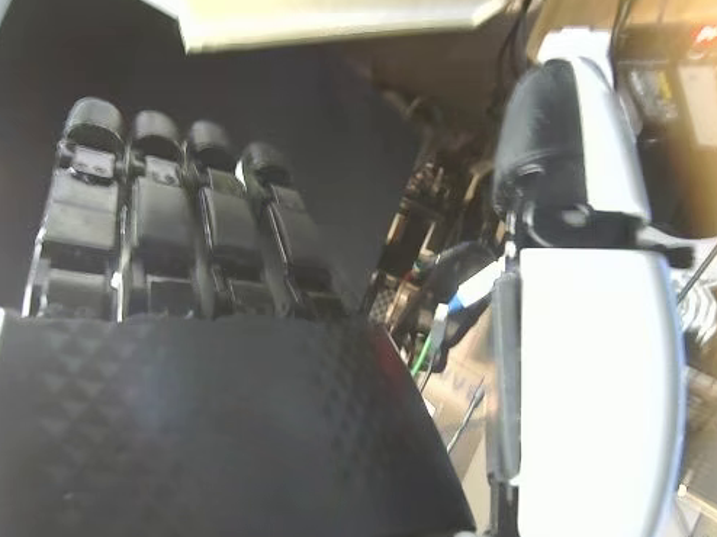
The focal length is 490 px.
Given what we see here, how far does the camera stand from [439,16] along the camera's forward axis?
0.259m

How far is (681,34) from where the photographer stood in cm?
53.8

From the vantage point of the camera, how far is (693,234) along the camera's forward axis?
2.823 ft

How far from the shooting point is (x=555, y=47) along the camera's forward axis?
673 millimetres

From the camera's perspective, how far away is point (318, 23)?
249 millimetres
